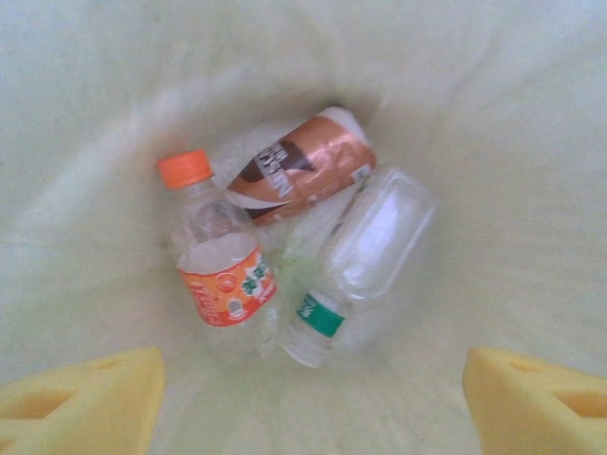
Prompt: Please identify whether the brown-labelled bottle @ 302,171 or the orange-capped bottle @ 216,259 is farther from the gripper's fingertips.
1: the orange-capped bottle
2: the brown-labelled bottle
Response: 2: the brown-labelled bottle

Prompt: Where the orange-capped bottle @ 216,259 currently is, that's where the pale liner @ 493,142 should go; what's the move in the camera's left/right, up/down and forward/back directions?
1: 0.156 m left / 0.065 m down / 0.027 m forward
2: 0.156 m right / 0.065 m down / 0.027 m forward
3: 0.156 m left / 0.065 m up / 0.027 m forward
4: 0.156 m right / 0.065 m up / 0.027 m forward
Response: 1: 0.156 m left / 0.065 m down / 0.027 m forward

